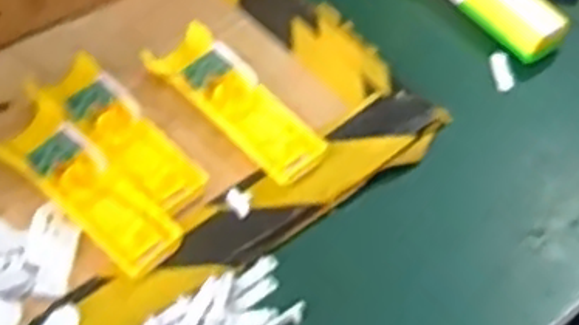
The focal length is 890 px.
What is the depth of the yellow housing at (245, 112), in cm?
65.6
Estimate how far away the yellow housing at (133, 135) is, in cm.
64.5
